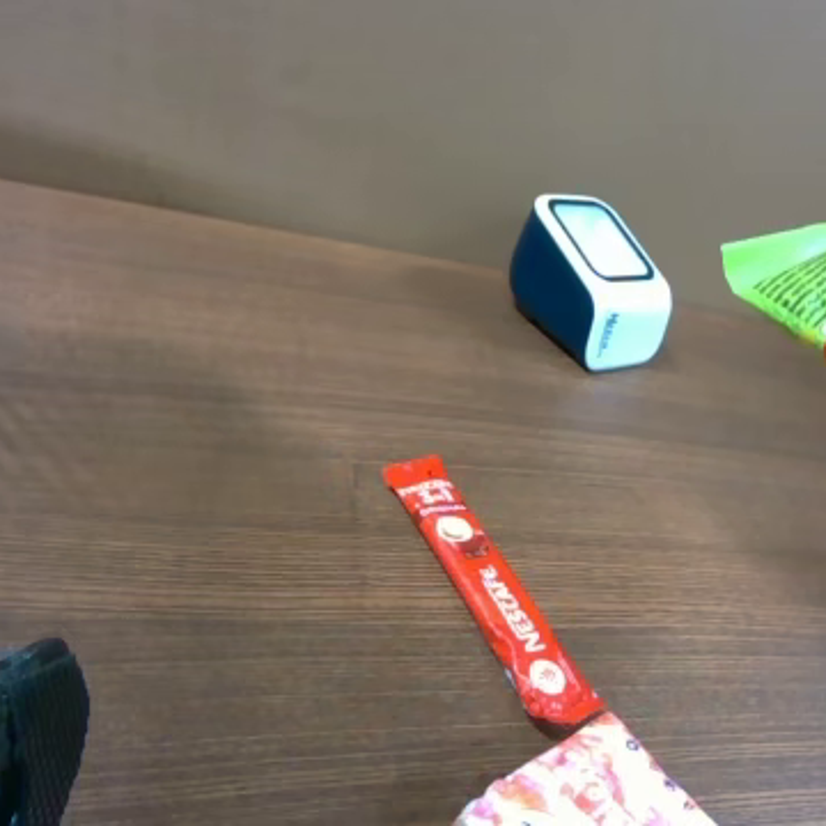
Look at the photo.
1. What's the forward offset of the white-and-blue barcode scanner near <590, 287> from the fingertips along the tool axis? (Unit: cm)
43.4 cm
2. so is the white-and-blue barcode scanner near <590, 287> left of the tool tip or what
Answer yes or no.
no
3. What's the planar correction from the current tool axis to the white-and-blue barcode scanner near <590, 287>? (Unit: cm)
right by 8.7 cm / down by 7.6 cm
